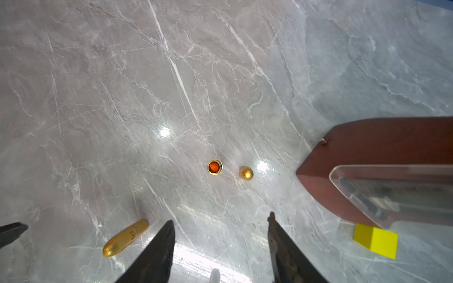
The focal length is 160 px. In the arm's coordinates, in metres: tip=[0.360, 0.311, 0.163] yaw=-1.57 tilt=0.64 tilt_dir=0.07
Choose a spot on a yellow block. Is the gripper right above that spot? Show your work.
Yellow block: pixel (374, 241)
Where the gripper would land: (227, 192)
Gap right in the image ≈ 0.183 m
Gap up in the image ≈ -0.050 m
Image right, in the arm's axes = (cos(yaw), sin(yaw)) = (cos(-1.57), sin(-1.57)) = (0.001, -1.000)
Image up, in the arm's axes = (-sin(yaw), cos(yaw)) = (1.000, 0.001)
Move = gap right · image right + gap up · image up = 0.183 · (0.001, -1.000) + (-0.050) · (1.000, 0.001) = (-0.050, -0.183) m
New position = tip + move = (0.360, 0.311) + (-0.050, -0.183) = (0.310, 0.128) m
Length of the move = √((-0.050)² + (-0.183)²) = 0.190 m
Lined up (within 0.02 m)? 0.190 ≥ 0.02, so no
